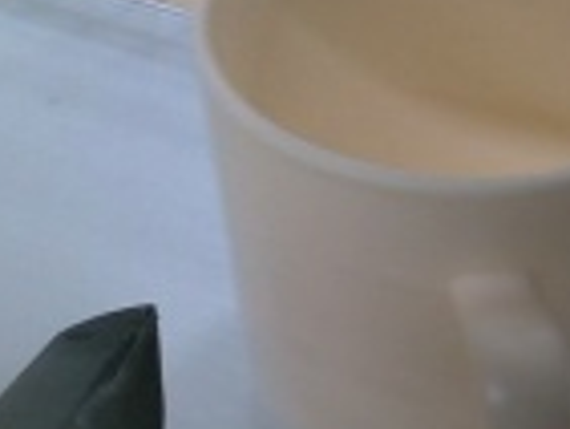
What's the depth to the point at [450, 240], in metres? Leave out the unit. 0.116
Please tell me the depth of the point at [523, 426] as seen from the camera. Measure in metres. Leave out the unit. 0.107
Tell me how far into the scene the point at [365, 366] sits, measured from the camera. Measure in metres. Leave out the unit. 0.141
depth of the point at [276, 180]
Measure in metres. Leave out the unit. 0.124
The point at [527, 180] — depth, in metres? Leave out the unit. 0.111
